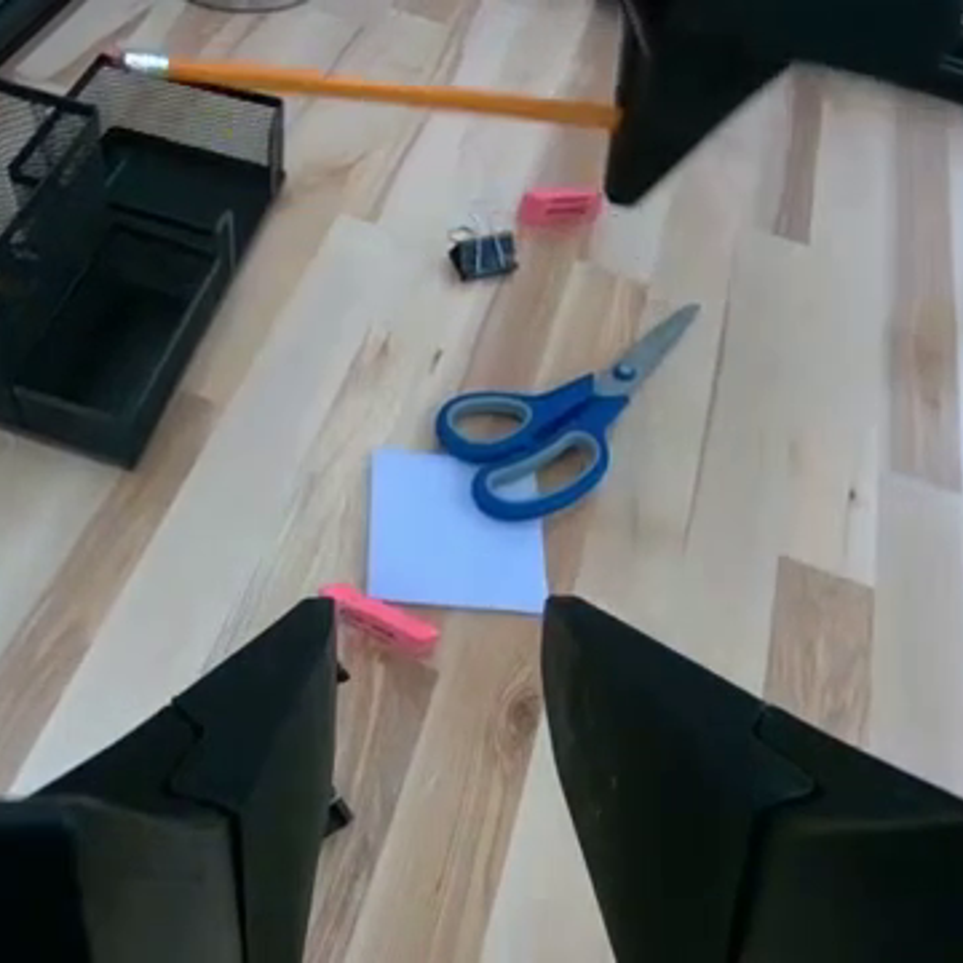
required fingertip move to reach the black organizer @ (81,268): 143 millimeters left, then 16 millimeters up, then 312 millimeters forward
